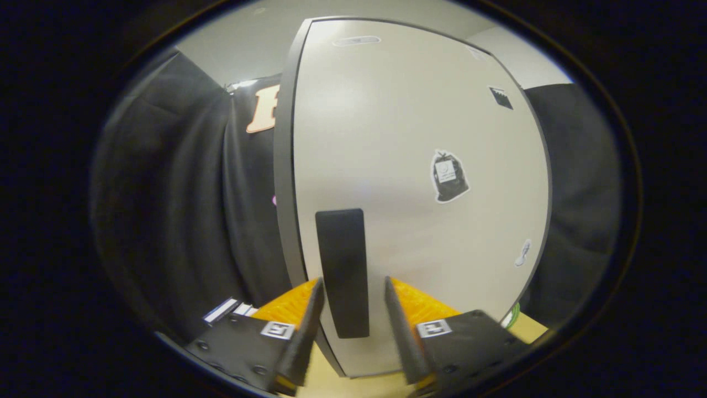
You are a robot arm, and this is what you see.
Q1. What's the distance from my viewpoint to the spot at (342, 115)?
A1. 12.0 cm

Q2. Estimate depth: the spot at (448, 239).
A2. 14.0 cm

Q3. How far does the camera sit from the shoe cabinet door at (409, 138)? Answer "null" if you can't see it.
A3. 12.7 cm

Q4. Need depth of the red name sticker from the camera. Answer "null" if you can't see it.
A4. null

